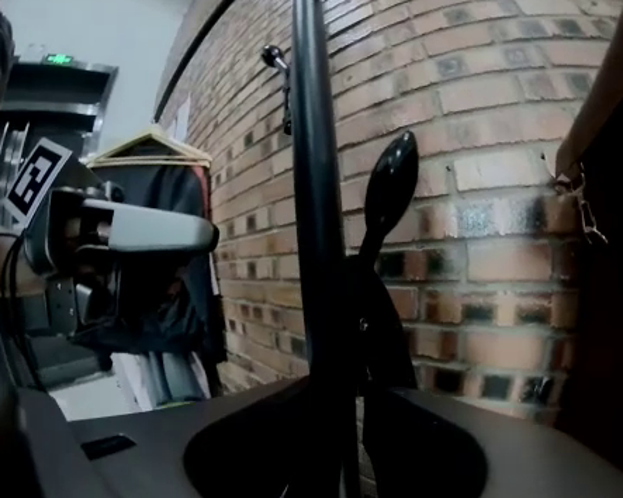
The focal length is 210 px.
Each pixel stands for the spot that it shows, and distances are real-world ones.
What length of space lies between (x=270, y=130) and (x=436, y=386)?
0.647 m

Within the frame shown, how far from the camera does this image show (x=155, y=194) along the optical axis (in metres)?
0.642

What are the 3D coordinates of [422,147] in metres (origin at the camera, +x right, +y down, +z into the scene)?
(0.160, -0.156, 0.279)

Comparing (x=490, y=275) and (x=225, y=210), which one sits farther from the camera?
(x=225, y=210)

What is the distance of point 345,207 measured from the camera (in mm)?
371

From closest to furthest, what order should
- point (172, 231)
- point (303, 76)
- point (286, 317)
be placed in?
point (303, 76) < point (172, 231) < point (286, 317)

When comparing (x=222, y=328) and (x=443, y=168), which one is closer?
(x=443, y=168)

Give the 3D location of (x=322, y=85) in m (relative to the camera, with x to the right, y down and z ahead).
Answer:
(0.004, -0.099, 0.115)

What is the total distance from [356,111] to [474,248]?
1.004 ft

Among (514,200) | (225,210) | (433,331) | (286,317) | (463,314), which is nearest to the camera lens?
(514,200)

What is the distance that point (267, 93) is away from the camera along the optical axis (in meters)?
0.527

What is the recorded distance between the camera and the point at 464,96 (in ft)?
0.761

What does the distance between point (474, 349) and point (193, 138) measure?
1206mm

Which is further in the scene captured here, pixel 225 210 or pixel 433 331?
pixel 225 210

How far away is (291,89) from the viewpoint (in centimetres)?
12.0

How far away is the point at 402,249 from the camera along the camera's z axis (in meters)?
0.304

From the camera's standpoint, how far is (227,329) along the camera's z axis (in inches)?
27.32

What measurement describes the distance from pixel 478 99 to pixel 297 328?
0.537 m

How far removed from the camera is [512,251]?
0.202 metres

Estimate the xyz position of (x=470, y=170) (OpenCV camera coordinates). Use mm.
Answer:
(210, -112, 237)

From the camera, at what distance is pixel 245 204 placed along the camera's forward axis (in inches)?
22.89

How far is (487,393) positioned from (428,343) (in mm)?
122

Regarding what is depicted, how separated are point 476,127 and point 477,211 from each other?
12.2 centimetres
